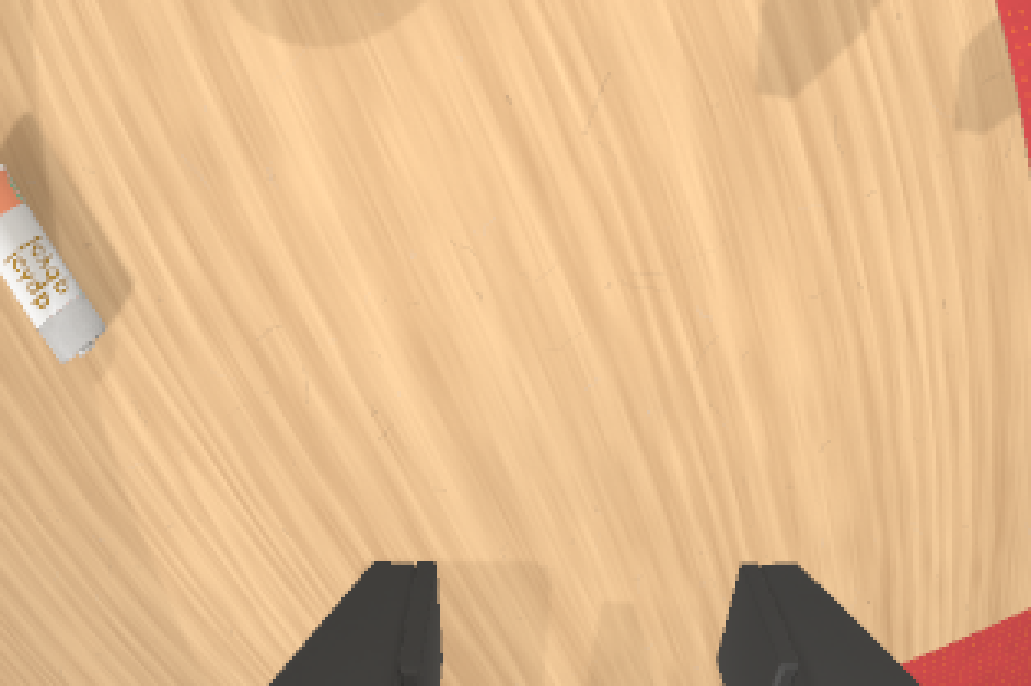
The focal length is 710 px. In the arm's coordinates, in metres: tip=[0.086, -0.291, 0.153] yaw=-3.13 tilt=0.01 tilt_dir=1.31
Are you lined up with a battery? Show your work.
Battery: pixel (31, 264)
Where the gripper would land: (560, 377)
Offset right in the image ~ -0.120 m
Offset up in the image ~ 0.034 m
Image right, in the arm's axes = (cos(yaw), sin(yaw)) = (cos(-3.13), sin(-3.13)) = (-1.000, -0.012)
Image up, in the arm's axes = (-sin(yaw), cos(yaw)) = (0.012, -1.000)
Move = offset right * image right + offset up * image up = -0.120 * (-1.000, -0.012) + 0.034 * (0.012, -1.000) = (0.120, -0.033) m
New position = tip + move = (0.086, -0.291) + (0.120, -0.033) = (0.206, -0.324) m
Distance to move = sqrt(0.120**2 + (-0.033)**2) = 0.124 m
Lined up (within 0.02 m)? 0.124 >= 0.02, so no
